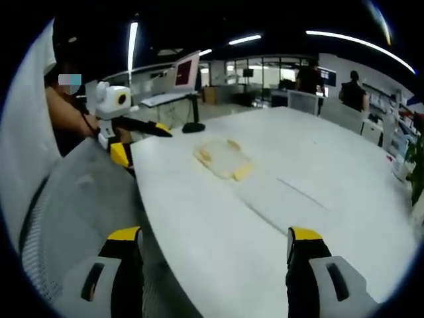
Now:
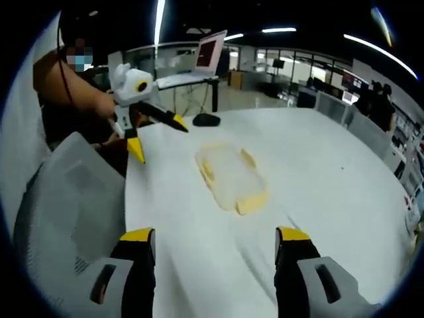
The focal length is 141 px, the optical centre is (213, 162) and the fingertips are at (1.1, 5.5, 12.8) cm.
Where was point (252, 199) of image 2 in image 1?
[244, 169]
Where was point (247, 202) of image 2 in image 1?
[241, 171]
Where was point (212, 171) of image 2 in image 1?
[209, 156]
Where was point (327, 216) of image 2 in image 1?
[311, 175]
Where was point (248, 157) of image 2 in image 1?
[235, 144]
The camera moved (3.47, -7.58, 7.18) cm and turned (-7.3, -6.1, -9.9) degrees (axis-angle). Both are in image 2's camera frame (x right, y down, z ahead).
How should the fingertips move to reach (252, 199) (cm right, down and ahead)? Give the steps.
In image 1: (244, 169)
Lens distortion: small
With the camera's turn undone = (244, 169) rotated by (7.3, 6.1, 9.9) degrees = (260, 158)
Shift in y = 158 − 199 = -41 px
Pixels from centre = 158 − 162 = -4 px
Depth = (focal length × move down − pixels from centre × move ahead) / shift = (141 × (-7.58) − (-4) × 7.18) / (-41) = (-1068.78 − (-28.72)) / (-41) = -1040.06 / (-41) = 25.4 cm
Right of the camera ≈ 7.3 cm
Down from the camera ≈ 6.9 cm
From the fingertips = (right, down, depth) − fingertips = (7.3, 6.9, 25.4) − (1.1, 5.5, 12.8) = (6.2, 1.4, 12.6) cm
Is that point where the fingertips would close? no
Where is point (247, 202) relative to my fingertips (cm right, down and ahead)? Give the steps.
In image 1: (241, 171)
Lens distortion: small
With the camera's turn undone = (241, 171) rotated by (7.3, 6.1, 9.9) degrees = (256, 159)
Shift in y = 159 − 202 = -43 px
Pixels from centre = 159 − 162 = -3 px
Depth = (focal length × move down − pixels from centre × move ahead) / shift = (141 × (-7.58) − (-3) × 7.18) / (-43) = (-1068.78 − (-21.54)) / (-43) = -1047.24 / (-43) = 24.4 cm
Right of the camera ≈ 6.1 cm
Down from the camera ≈ 7.2 cm
From the fingertips = (right, down, depth) − fingertips = (6.1, 7.2, 24.4) − (1.1, 5.5, 12.8) = (5.0, 1.7, 11.6) cm
Is that point where the fingertips would close? no
